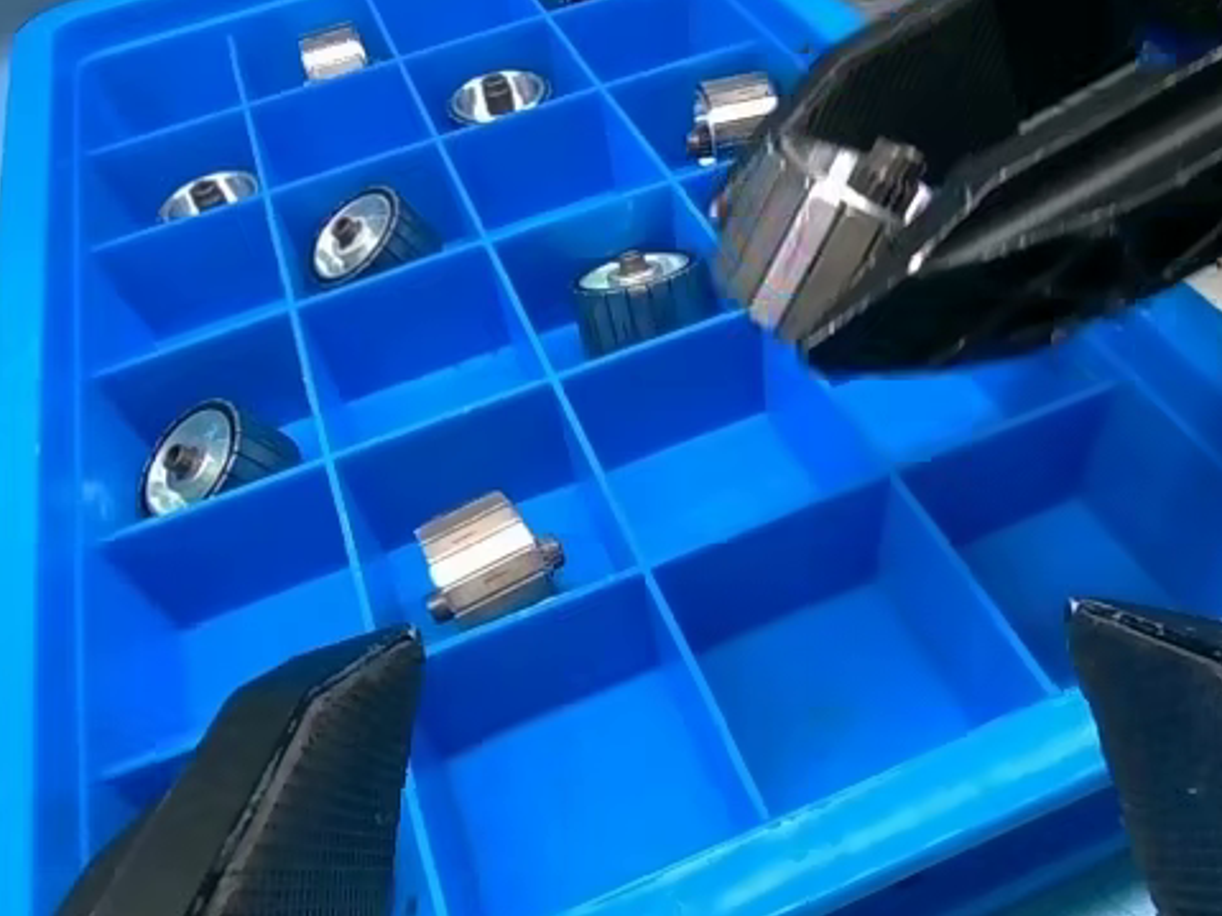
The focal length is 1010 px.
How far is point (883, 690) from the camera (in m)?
0.19
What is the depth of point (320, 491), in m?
0.20
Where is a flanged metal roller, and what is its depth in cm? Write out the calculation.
Position in the image: (218, 450)
Opposite edges: (143, 475), (267, 426)
Apparent span = sqrt((267 - 143)**2 + (475 - 426)**2) = 133 px
Physical span ~ 2.9 cm
Depth = focal length * physical span / apparent span = 1010 * 2.9 / 133 = 22.0 cm
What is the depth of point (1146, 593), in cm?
19.3
